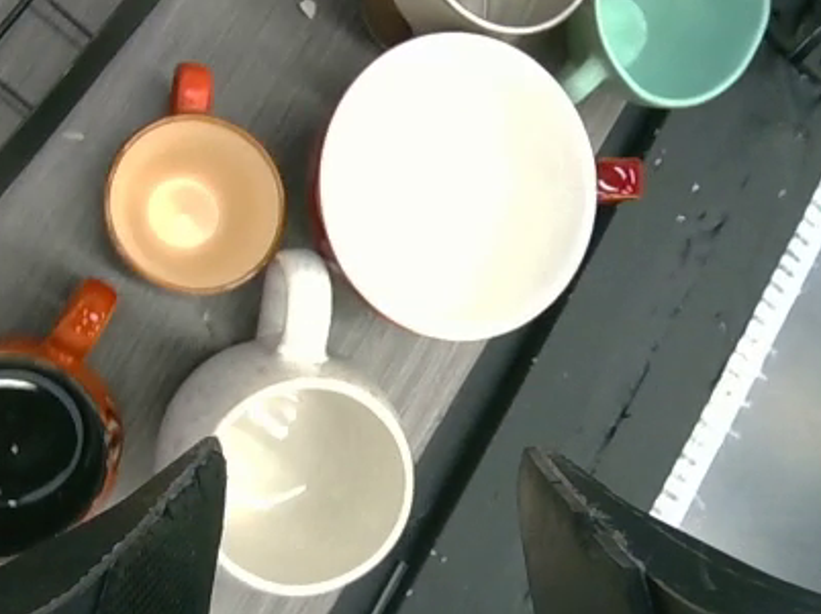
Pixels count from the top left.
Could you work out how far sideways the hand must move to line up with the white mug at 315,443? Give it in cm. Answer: 3.1 to the left
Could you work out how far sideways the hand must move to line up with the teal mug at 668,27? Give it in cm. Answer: 14.0 to the right
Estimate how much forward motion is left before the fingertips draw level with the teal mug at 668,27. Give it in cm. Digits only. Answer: 29.2
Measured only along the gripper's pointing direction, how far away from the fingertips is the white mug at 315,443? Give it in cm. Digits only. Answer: 11.7
